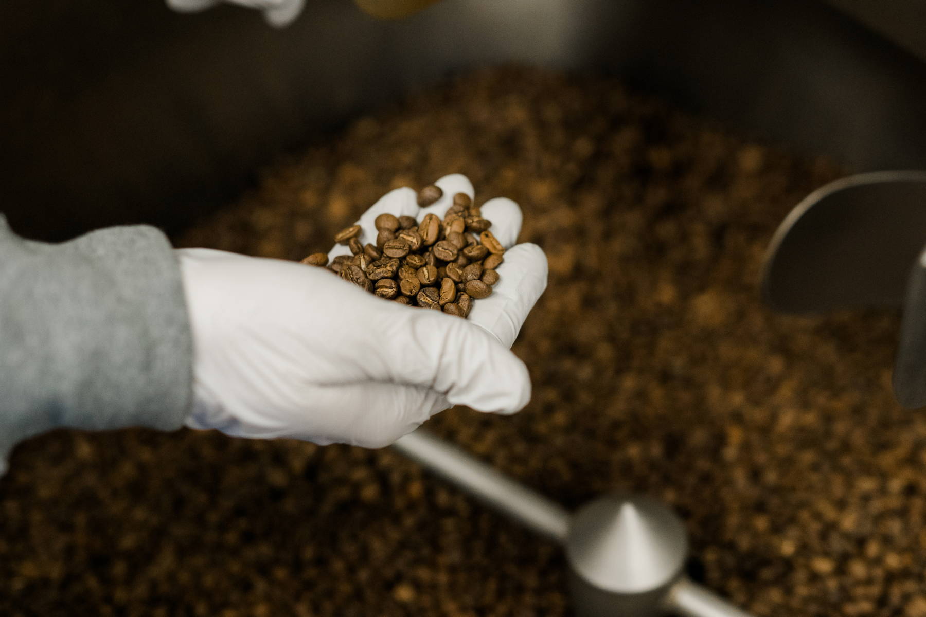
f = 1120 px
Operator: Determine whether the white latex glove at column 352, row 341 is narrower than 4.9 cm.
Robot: No.
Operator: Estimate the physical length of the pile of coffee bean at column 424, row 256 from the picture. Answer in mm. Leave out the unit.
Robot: 97
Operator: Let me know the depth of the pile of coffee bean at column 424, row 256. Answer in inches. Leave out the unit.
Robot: 21.4
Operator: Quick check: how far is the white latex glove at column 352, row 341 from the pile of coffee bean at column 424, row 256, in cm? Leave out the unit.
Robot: 9.4
